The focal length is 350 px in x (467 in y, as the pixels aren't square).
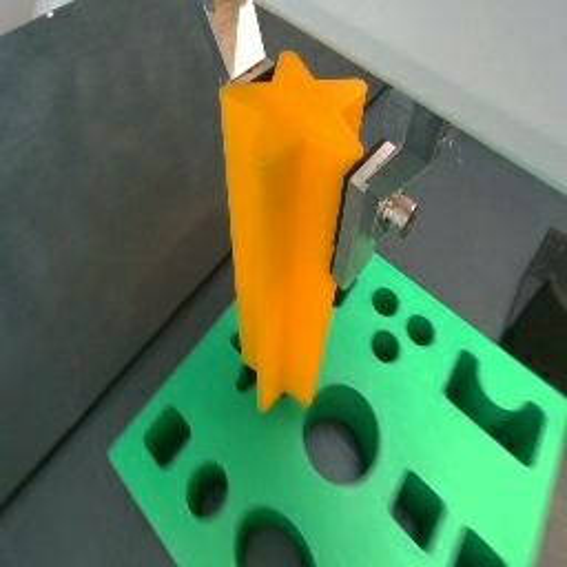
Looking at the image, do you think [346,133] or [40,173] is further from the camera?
[40,173]

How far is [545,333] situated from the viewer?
28.4 cm

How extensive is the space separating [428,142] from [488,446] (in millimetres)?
197

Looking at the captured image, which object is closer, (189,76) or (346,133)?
(346,133)

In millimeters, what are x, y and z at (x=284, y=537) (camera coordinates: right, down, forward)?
(6, 135, 246)

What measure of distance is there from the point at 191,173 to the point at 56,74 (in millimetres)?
121

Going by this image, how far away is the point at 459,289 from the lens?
34.8 cm

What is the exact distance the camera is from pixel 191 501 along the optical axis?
226 mm

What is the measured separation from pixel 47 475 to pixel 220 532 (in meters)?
0.159

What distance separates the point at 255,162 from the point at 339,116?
34 mm

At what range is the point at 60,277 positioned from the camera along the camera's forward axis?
0.898 feet

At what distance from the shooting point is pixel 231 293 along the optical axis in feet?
1.143

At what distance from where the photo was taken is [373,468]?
22.4 centimetres

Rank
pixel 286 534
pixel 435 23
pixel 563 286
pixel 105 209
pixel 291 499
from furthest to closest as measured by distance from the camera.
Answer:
pixel 563 286
pixel 105 209
pixel 286 534
pixel 291 499
pixel 435 23

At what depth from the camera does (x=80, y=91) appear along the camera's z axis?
0.925 ft

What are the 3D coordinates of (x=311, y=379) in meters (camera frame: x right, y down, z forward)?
(0.019, 0.040, 0.197)

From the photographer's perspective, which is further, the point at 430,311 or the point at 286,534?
the point at 430,311

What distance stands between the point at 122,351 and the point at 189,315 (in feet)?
0.211

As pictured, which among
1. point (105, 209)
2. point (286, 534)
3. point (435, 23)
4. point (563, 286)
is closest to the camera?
point (435, 23)

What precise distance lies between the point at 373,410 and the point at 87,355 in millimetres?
229

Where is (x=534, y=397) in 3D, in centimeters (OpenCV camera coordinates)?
(18.3, 5.9, 24.4)

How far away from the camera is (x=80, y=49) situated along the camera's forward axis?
0.924ft

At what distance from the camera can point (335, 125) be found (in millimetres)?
117
